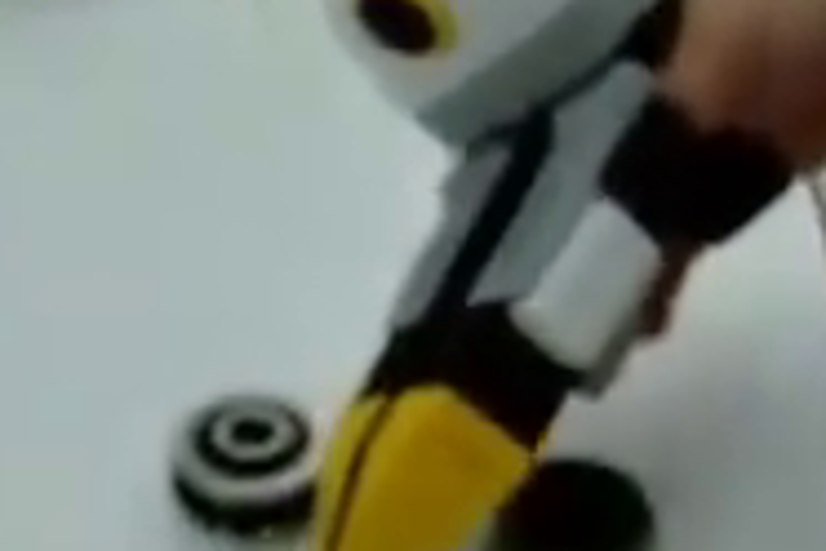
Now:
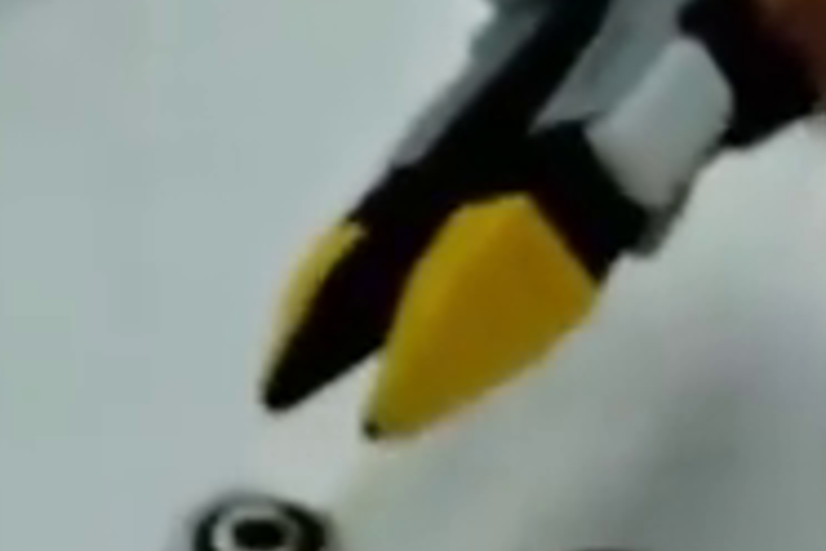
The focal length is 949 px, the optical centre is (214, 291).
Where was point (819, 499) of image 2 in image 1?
[785, 438]
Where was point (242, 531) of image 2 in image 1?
[238, 428]
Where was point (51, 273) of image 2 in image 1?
[84, 237]
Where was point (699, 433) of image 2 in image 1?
[673, 378]
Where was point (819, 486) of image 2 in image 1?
[786, 427]
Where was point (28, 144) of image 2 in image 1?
[67, 131]
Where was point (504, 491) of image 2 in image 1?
hidden
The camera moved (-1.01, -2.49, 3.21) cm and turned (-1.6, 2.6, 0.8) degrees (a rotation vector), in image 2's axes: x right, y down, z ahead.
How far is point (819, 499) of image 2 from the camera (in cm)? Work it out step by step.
Same point in image 1: (785, 438)
Lens distortion: too large to triangulate
Estimated depth ≈ 23.4 cm
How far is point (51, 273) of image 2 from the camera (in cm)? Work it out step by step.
Same point in image 1: (84, 237)
Lens distortion: small
With the camera's turn undone = (84, 237) rotated by (1.6, -2.6, -0.8) degrees = (39, 212)
Disparity in y = 212 - 273 = -61 px
Pixels from centre = 212 - 291 = -79 px
Depth = (focal length · move down - pixels from centre · move ahead) / disparity = (949 · (-2.49) - (-79) · 3.21) / (-61) = (-2363.01 - (-253.59)) / (-61) = -2109.42 / (-61) = 34.6 cm
